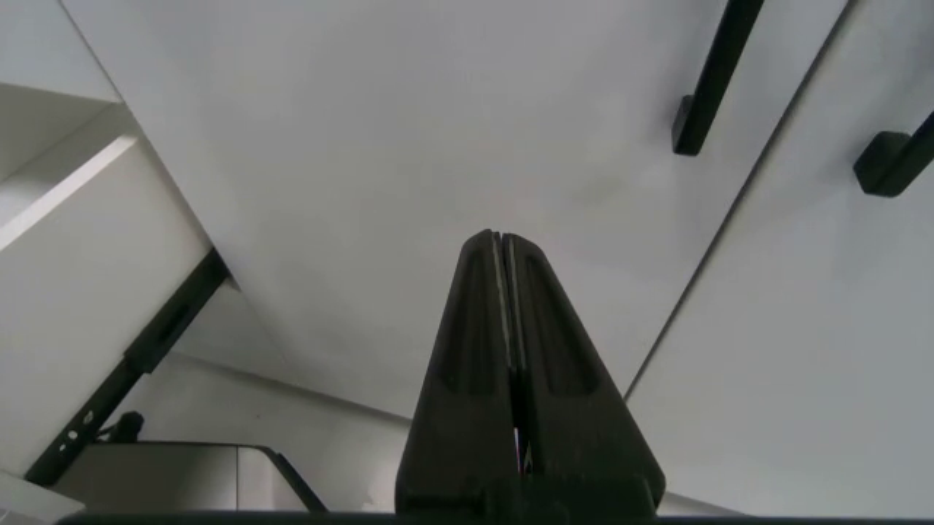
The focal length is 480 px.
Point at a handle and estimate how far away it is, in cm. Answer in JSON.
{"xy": [893, 161], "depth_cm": 19.8}
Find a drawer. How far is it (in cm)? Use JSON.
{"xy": [780, 401], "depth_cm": 37.8}
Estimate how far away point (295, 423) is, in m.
0.734
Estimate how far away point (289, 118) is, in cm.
29.6
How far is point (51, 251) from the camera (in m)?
0.333
